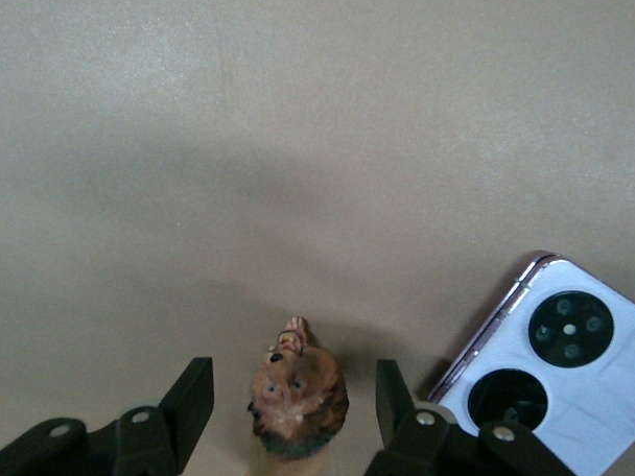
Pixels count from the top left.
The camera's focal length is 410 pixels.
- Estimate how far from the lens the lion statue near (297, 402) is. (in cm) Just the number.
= 12
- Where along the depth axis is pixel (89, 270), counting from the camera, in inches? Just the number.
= 8
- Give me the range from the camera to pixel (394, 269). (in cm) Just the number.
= 18
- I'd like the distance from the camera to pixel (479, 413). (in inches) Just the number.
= 7
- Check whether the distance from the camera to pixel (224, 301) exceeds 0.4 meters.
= No
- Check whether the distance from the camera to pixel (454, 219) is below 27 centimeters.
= Yes
